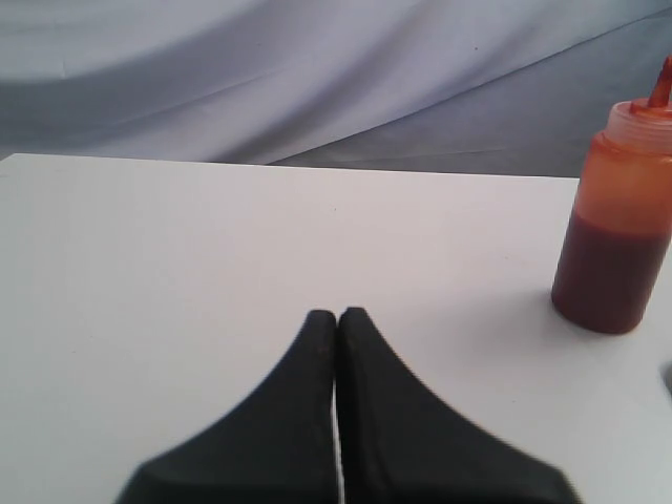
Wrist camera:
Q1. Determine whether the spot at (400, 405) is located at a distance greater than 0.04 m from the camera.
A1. yes

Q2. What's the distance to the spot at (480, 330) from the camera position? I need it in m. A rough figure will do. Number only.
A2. 0.41

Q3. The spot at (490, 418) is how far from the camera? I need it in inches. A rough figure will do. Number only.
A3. 13

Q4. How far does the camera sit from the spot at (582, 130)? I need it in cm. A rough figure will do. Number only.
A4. 122

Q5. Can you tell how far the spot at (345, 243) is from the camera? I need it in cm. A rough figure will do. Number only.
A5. 53

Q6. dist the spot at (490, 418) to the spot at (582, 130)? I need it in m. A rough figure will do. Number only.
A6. 1.07

